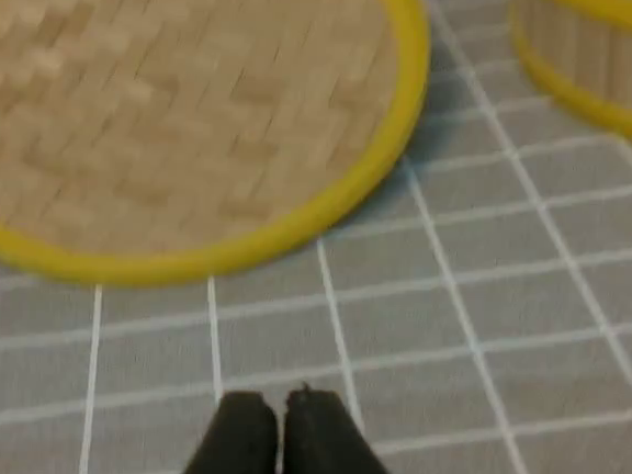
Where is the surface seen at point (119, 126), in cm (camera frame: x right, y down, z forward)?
(-9.5, -5.3, 47.2)

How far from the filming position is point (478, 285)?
38.8 centimetres

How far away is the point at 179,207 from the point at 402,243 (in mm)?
98

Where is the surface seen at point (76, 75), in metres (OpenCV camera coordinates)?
(-0.120, -0.081, 0.491)

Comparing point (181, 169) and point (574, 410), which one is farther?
point (181, 169)

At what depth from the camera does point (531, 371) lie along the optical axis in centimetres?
35.1

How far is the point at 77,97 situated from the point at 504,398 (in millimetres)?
261

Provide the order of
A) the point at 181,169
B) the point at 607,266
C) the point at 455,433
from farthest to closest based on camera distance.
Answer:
the point at 181,169 > the point at 607,266 > the point at 455,433

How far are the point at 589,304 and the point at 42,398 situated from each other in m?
0.205

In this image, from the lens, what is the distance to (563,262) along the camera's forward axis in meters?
0.394

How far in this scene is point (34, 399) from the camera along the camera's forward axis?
1.187ft

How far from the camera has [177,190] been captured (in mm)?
439

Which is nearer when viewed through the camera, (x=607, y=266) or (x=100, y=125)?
(x=607, y=266)

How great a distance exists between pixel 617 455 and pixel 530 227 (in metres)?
0.117

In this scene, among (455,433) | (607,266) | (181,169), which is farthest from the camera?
(181,169)

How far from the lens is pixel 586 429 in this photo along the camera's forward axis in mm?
330

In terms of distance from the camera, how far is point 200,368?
14.47 inches

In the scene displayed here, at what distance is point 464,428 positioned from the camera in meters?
0.335

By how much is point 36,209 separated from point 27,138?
47 mm

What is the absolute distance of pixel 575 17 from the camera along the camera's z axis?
0.442 metres

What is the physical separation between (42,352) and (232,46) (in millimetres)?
192

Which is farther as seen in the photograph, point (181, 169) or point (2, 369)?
point (181, 169)

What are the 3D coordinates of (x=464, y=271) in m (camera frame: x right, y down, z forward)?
(0.058, 0.014, 0.395)
